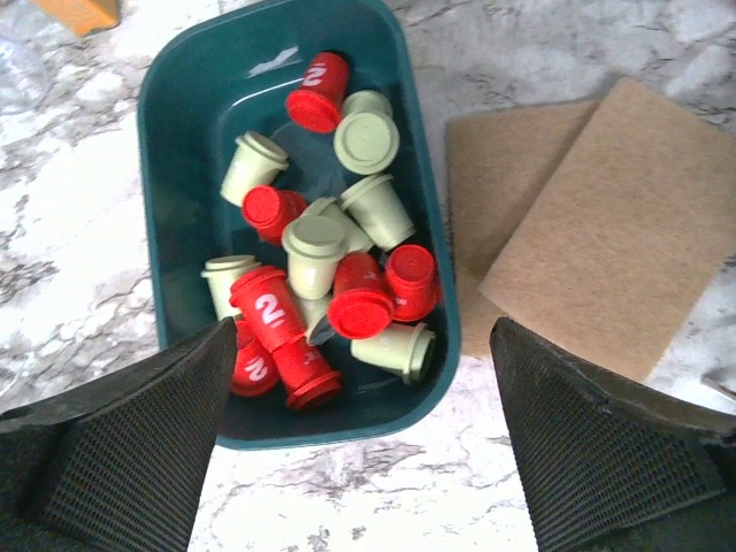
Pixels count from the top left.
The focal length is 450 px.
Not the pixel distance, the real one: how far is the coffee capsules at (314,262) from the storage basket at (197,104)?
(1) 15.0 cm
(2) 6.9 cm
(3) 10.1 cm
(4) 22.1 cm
(1)
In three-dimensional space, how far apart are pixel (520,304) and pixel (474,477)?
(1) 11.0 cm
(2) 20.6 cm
(1)
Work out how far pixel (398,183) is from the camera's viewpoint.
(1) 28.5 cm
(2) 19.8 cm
(1)
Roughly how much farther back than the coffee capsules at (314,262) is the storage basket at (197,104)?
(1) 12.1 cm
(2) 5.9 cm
(2)
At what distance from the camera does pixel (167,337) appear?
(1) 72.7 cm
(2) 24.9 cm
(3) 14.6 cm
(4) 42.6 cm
(2)
